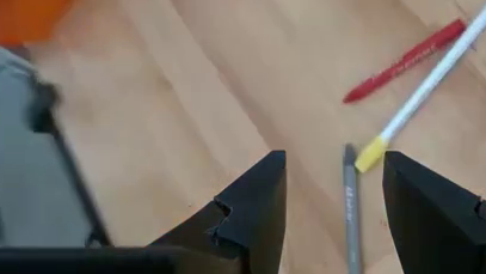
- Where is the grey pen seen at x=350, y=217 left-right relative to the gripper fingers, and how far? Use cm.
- 2.1 centimeters to the right
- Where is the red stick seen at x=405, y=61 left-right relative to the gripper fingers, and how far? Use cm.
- 5.4 centimeters to the right
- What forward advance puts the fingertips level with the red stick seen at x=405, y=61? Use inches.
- 5.5 inches
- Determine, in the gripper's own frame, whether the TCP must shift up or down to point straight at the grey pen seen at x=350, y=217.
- down
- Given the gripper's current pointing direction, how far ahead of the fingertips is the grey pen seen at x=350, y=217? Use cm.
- 11.5 centimeters
